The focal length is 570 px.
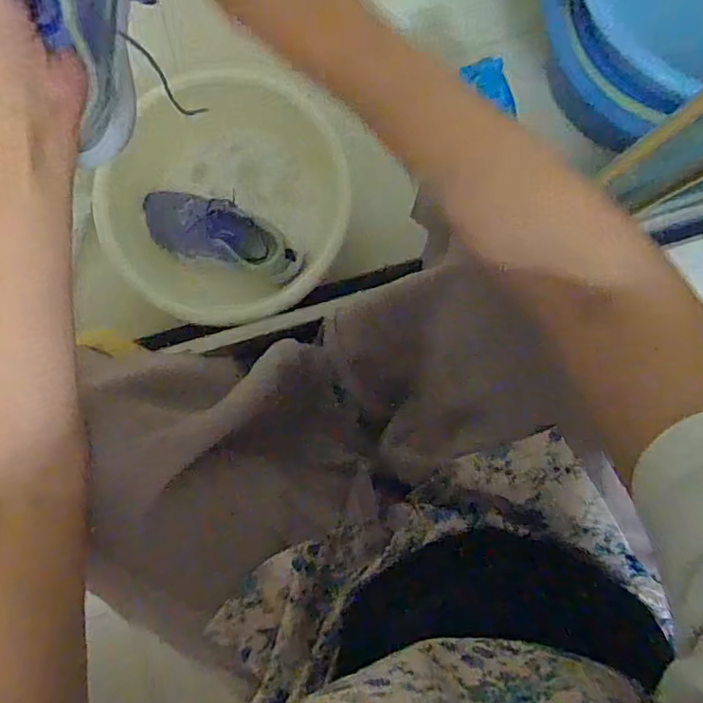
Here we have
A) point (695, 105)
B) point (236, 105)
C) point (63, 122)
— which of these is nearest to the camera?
point (63, 122)

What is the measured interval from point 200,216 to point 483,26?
685 mm

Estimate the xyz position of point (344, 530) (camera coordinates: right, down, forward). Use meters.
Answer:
(-0.006, 0.146, 0.471)

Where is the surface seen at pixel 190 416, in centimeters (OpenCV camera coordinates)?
(-14.4, 5.8, 51.6)

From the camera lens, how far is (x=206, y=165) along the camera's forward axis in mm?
871

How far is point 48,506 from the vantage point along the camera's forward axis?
12.21 inches

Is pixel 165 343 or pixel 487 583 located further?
pixel 165 343

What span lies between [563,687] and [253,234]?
2.239ft

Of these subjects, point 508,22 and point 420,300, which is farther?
point 508,22

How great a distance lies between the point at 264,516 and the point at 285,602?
0.07 m

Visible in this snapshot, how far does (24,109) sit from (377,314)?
1.341 ft

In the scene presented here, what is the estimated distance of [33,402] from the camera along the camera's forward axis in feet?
1.05

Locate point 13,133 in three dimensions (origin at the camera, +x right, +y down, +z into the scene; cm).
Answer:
(-18.7, -12.1, 31.8)

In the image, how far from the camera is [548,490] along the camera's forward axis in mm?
433

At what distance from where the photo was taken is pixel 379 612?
514mm

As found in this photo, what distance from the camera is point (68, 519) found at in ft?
1.04

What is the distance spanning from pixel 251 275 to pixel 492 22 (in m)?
0.71

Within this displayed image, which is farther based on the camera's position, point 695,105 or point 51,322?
point 695,105

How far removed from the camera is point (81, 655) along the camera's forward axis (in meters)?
0.29

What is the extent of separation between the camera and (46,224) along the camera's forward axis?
1.085 ft

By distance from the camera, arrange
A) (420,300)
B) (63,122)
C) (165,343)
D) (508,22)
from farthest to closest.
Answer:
(508,22) → (165,343) → (420,300) → (63,122)

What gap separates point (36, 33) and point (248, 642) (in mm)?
415

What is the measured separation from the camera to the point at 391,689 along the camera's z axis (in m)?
0.24
